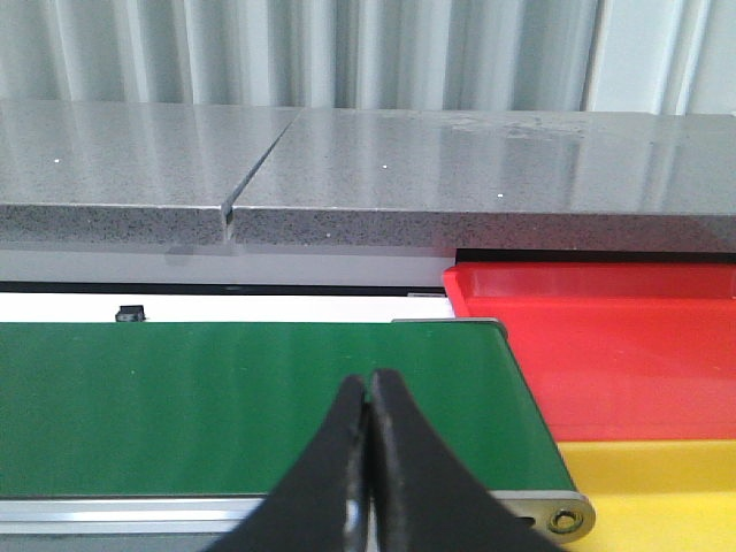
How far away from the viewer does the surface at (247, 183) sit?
Around 0.585 m
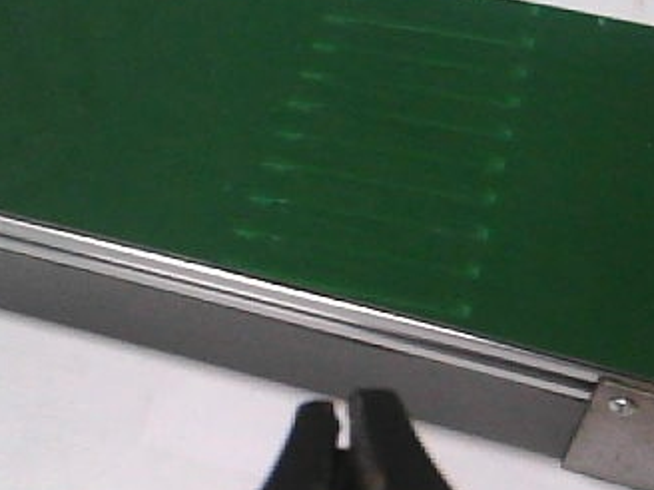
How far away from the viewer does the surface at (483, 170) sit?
Around 0.321 m
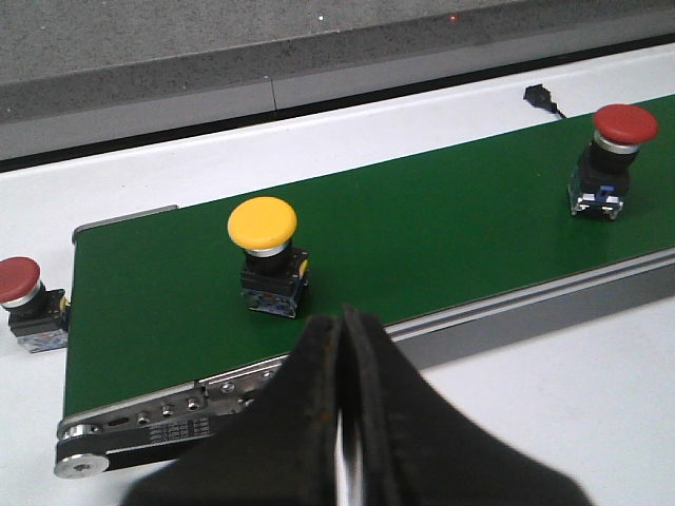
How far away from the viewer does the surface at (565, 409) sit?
Around 0.360 m
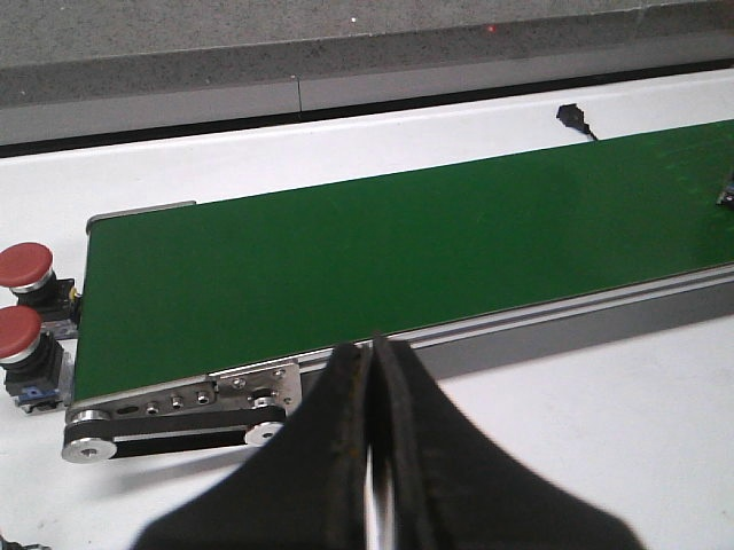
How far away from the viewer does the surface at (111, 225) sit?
Around 0.418 m
